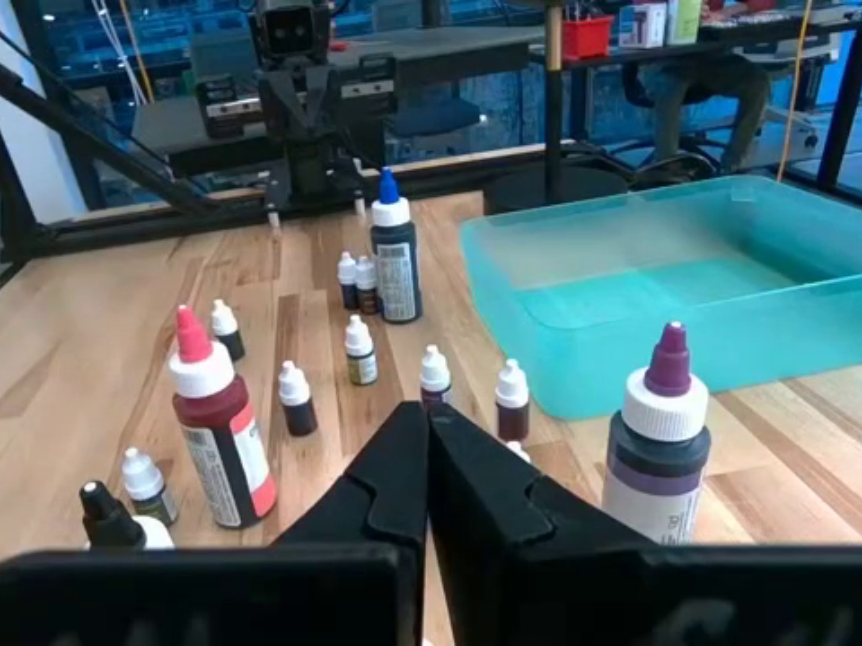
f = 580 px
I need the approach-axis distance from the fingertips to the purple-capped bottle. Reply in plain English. The purple-capped bottle is 3.2 inches ahead.
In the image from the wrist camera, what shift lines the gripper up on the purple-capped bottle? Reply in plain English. The move is 3.5 inches right and 2.0 inches down.
